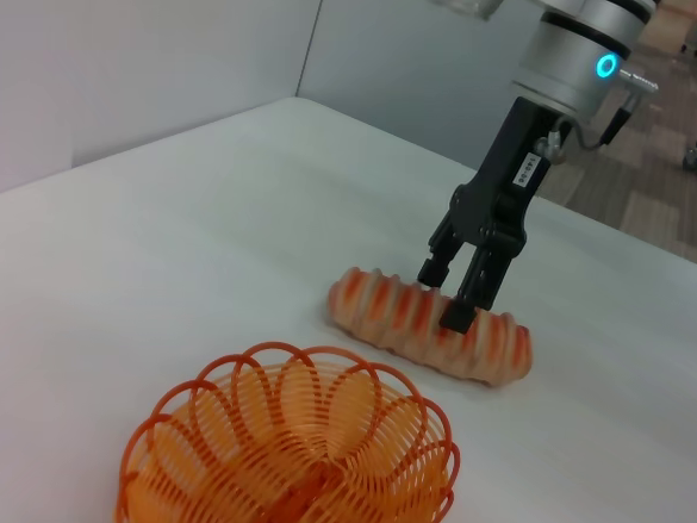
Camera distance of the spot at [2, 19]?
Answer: Around 442 mm.
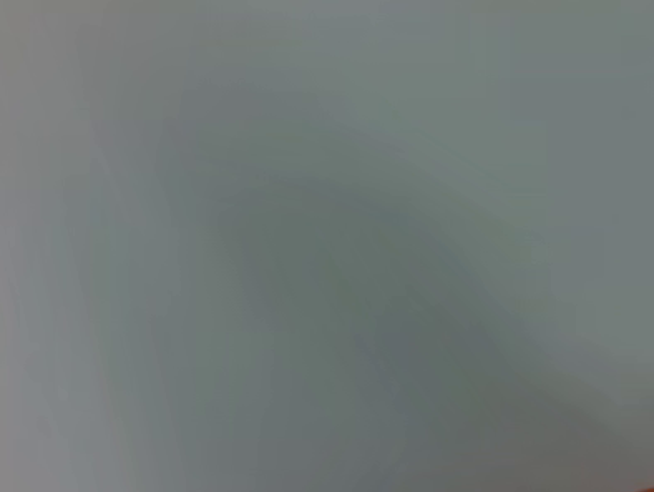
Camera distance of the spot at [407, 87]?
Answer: Around 331 mm.
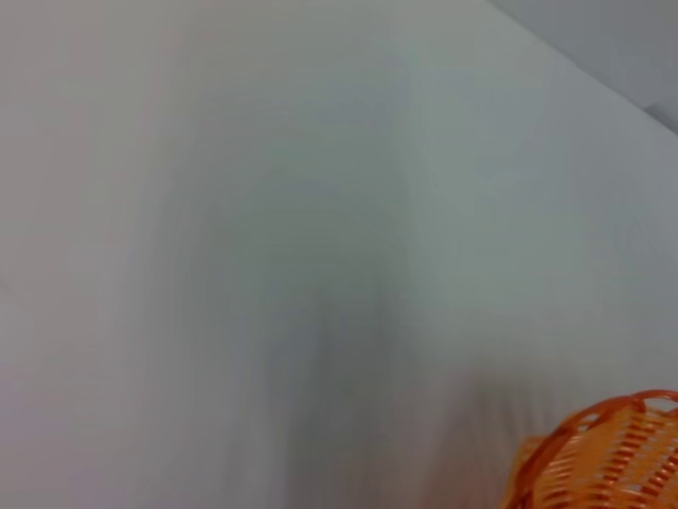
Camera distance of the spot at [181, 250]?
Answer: Around 190 mm.
